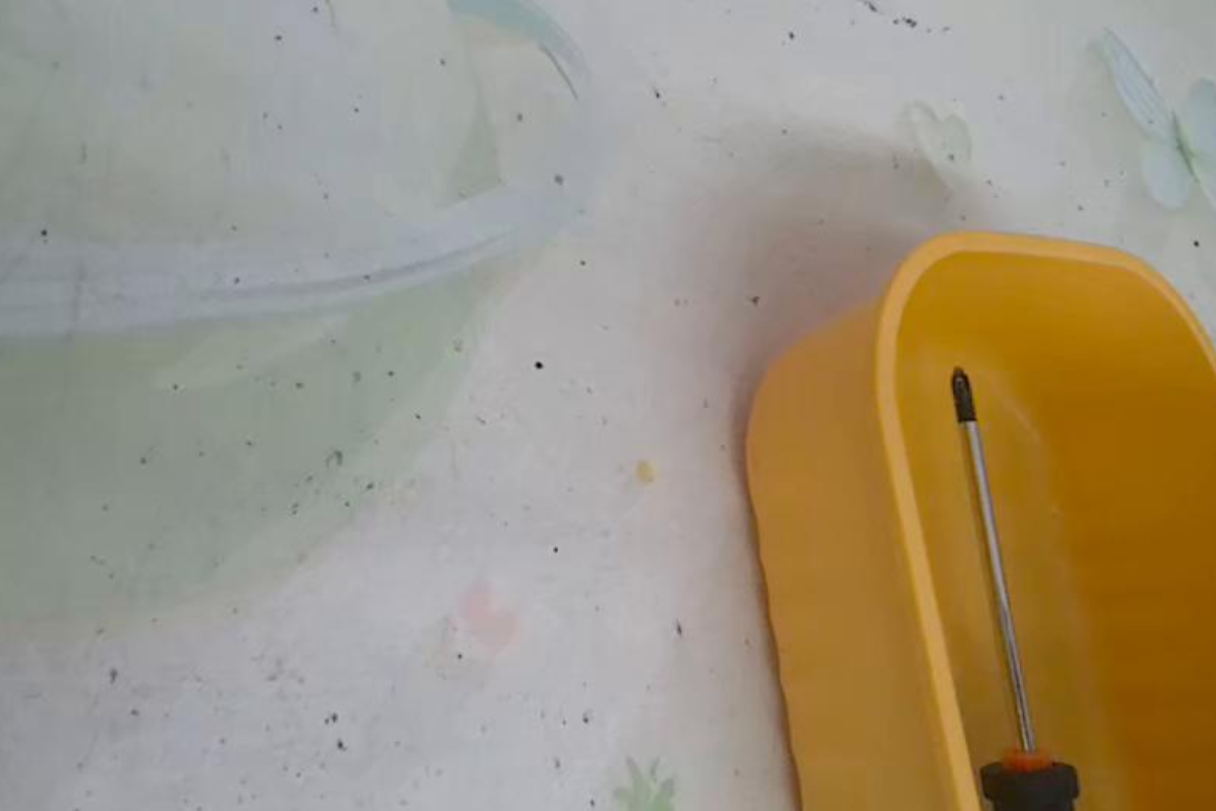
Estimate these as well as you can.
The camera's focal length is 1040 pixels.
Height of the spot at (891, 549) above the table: 5.8 centimetres
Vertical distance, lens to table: 22.9 centimetres
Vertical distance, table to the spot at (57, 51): 0.0 centimetres
